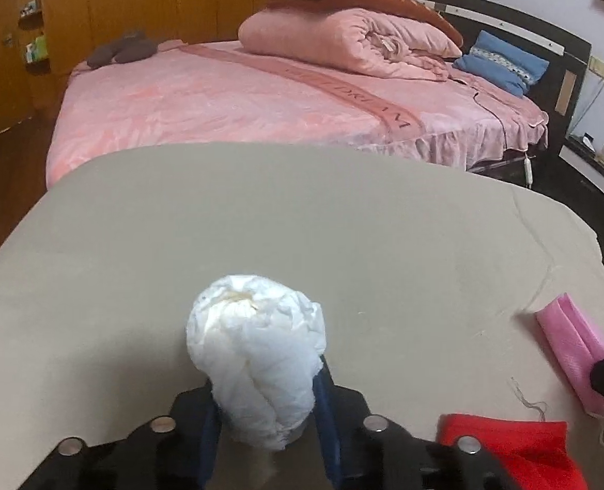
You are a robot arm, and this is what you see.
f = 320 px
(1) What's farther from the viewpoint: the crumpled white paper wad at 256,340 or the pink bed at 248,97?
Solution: The pink bed
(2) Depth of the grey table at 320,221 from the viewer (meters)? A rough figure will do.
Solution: 0.19 m
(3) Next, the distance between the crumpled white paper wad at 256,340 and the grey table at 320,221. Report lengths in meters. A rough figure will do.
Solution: 0.12 m
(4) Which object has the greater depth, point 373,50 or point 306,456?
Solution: Point 373,50
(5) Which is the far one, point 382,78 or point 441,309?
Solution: Point 382,78
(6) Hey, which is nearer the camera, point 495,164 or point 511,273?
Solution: Point 511,273
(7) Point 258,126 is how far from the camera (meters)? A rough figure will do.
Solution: 0.47 m
